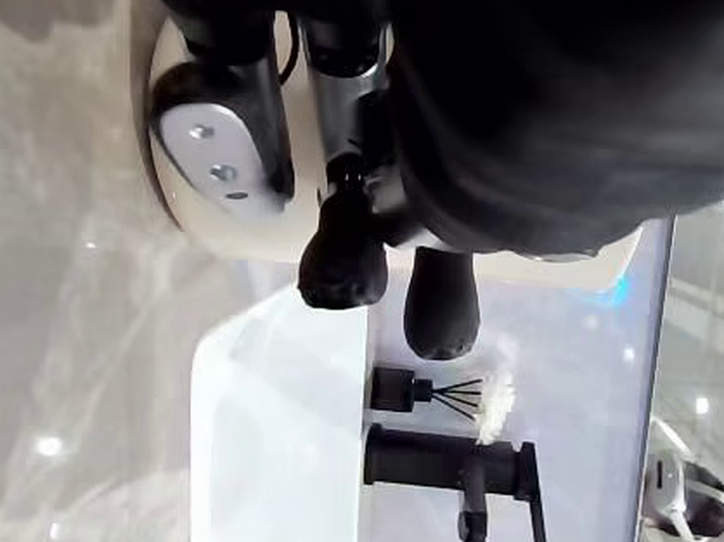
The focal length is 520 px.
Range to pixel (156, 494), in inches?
~6.9 in.
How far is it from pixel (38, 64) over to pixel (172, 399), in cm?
~10.4 cm.
